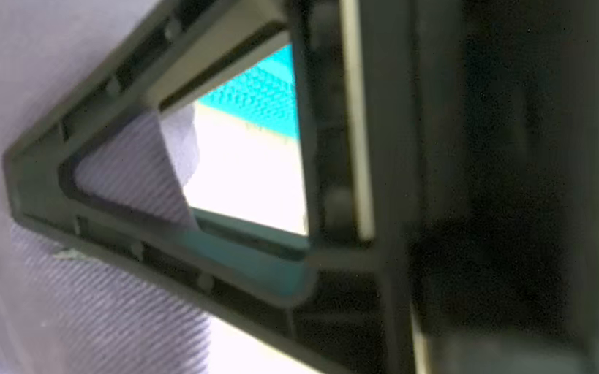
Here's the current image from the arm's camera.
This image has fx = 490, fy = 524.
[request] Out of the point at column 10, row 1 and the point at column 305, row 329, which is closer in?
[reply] The point at column 305, row 329 is closer to the camera.
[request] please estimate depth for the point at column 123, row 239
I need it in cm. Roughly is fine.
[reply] The point at column 123, row 239 sits about 9 cm away.
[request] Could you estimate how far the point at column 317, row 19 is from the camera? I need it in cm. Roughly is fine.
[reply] I'd say 8 cm.
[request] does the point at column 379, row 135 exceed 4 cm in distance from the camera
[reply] Yes
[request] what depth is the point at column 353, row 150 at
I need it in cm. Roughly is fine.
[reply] Roughly 7 cm.
